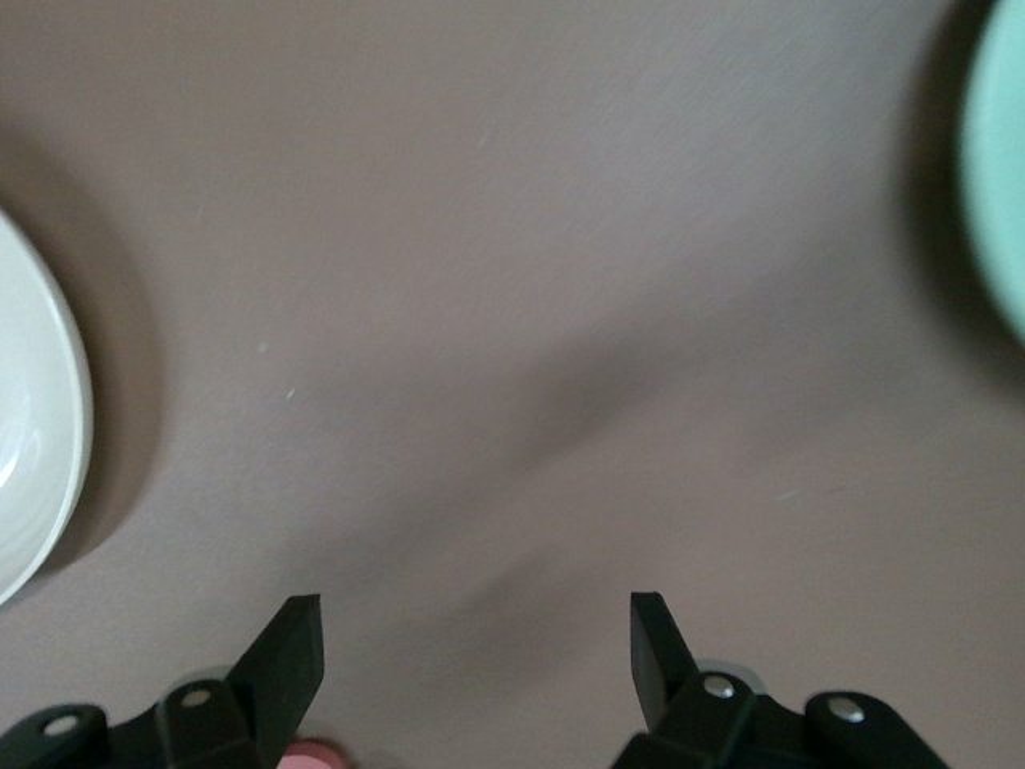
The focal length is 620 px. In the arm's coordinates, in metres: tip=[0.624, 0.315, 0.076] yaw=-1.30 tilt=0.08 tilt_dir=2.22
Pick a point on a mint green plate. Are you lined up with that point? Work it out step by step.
Mint green plate: at (995, 103)
Going straight down, the gripper lands at: (502, 510)
Error right in the picture ≈ 0.157 m
Error up in the picture ≈ 0.140 m
Picture right, in the arm's axes = (cos(yaw), sin(yaw)) = (cos(-1.30), sin(-1.30)) = (0.267, -0.964)
Picture up, in the arm's axes = (-sin(yaw), cos(yaw)) = (0.964, 0.267)
Move = error right * picture right + error up * picture up = 0.157 * (0.267, -0.964) + 0.140 * (0.964, 0.267) = (0.177, -0.114) m
New position = tip + move = (0.624, 0.315) + (0.177, -0.114) = (0.801, 0.201) m
Distance to move = sqrt(0.177^2 + (-0.114)^2) = 0.211 m
Lined up (within 0.02 m)? 0.211 >= 0.02, so no
